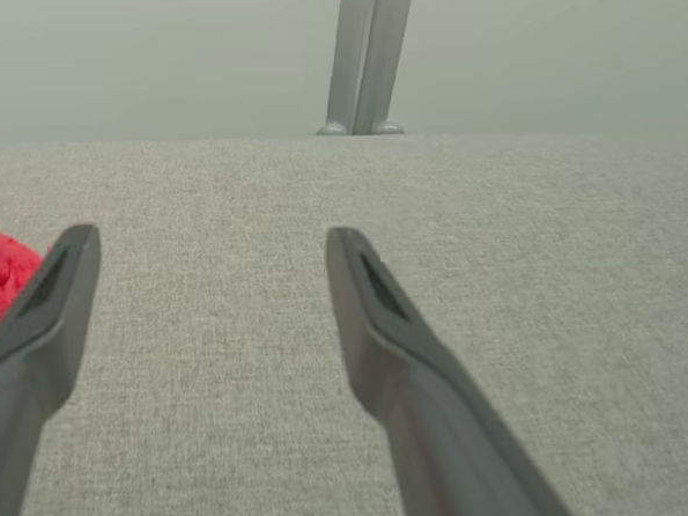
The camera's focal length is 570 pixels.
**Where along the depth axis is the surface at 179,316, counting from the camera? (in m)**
0.219 metres.

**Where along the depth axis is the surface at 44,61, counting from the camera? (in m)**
0.560 metres.

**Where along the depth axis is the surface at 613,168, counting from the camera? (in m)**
0.380 metres.

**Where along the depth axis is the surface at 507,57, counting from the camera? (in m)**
0.706 metres.

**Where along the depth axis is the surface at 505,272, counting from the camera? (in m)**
0.272 metres.

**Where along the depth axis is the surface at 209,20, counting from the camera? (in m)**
0.586 metres.

